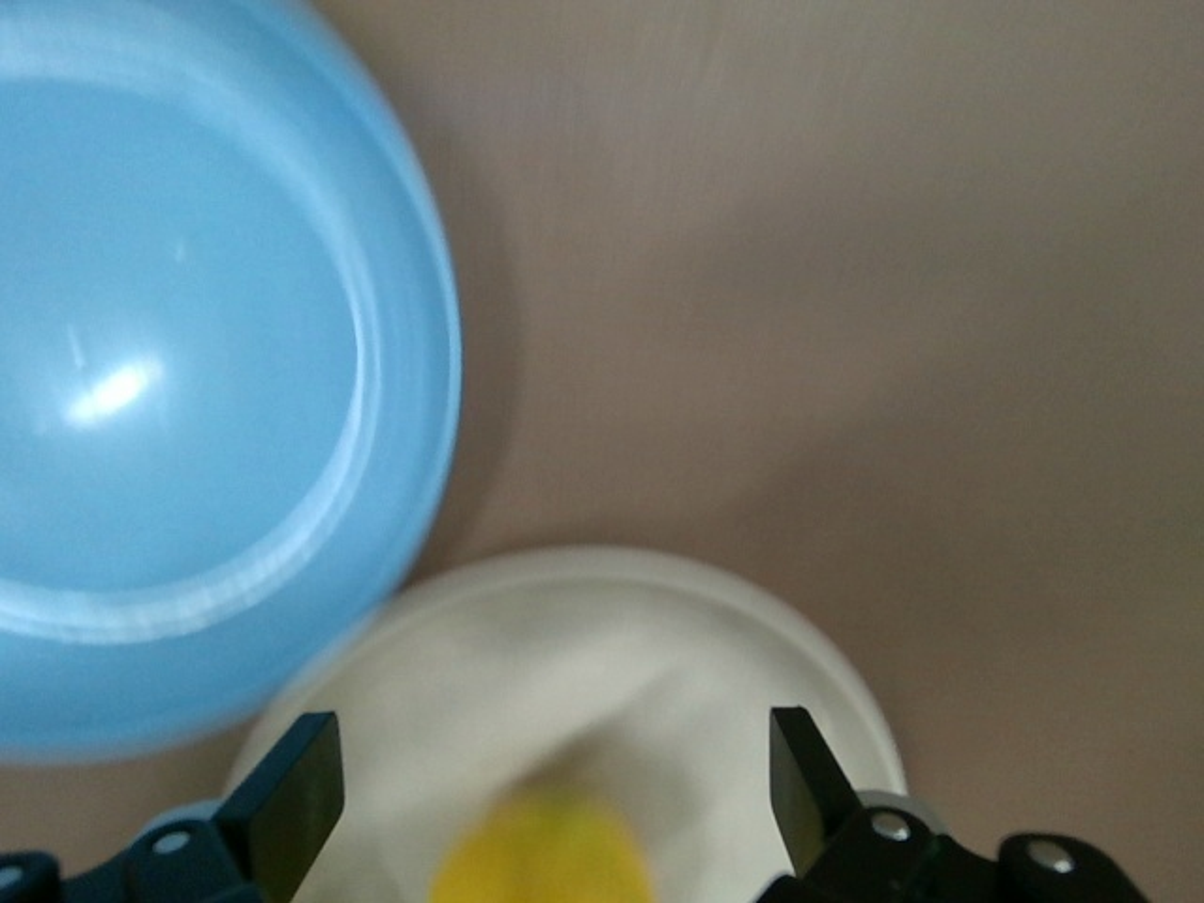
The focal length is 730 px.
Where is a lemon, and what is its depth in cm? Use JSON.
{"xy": [548, 858], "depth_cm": 20.2}
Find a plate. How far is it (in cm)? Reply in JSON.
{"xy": [619, 631], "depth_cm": 20.9}
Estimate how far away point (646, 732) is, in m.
0.22
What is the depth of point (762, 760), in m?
0.22
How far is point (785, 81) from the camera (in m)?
0.19
